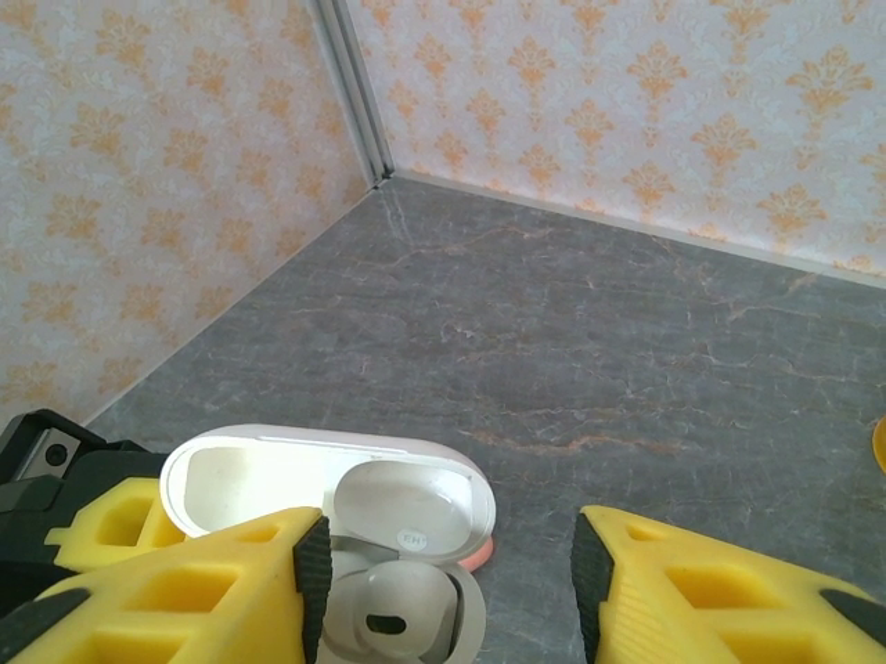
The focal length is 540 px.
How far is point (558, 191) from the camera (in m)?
0.693
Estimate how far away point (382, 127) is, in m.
0.824
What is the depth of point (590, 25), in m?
0.533
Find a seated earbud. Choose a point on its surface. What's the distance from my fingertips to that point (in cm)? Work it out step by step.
Where the fingertips would meet: pixel (450, 530), depth ≈ 9.3 cm
Seated earbud: pixel (388, 616), depth ≈ 9.9 cm
Forward = object depth - fingertip depth = 9.9 - 9.3 = 0.6 cm
Right of the fingertips ≈ -1.1 cm
Down from the fingertips ≈ 1.8 cm
Straight-line distance = √(forward² + right² + down²) = √(0.6² + (-1.1)² + 1.8²) = 2.2 cm
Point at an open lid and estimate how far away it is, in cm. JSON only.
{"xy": [402, 505], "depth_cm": 10.5}
